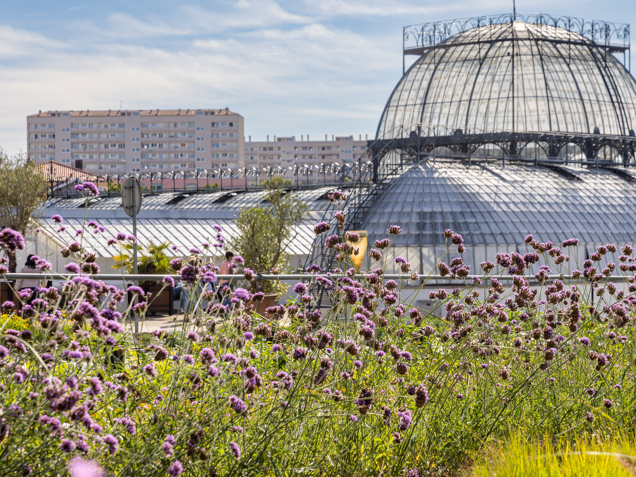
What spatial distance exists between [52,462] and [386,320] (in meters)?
2.57

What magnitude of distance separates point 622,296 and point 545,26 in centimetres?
4800

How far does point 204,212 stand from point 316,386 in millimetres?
33563

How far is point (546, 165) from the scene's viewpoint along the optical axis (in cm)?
3928

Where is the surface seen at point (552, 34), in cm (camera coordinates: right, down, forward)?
(1439, -1257, 5090)

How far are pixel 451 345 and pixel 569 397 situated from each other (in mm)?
915

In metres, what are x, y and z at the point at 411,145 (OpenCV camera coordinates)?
(4.57, -4.54, 40.71)

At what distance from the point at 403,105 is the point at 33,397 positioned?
50202 millimetres

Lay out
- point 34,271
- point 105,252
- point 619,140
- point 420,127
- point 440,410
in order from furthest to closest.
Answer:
point 619,140, point 420,127, point 105,252, point 34,271, point 440,410

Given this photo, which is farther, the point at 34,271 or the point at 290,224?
the point at 290,224

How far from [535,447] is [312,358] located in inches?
60.9

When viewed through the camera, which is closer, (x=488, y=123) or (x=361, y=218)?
(x=361, y=218)

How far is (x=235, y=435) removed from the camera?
4.57 metres

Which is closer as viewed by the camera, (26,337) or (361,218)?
(26,337)

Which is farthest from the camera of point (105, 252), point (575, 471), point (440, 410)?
point (105, 252)

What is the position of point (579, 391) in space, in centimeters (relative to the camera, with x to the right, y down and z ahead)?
(188, 110, 594)

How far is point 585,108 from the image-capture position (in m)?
49.2

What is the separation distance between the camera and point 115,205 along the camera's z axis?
5186 cm

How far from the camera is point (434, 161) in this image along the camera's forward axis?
35025 mm

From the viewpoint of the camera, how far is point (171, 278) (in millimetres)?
4918

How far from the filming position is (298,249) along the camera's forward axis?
35028 mm

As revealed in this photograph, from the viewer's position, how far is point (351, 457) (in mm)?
5209

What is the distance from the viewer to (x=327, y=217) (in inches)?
1457
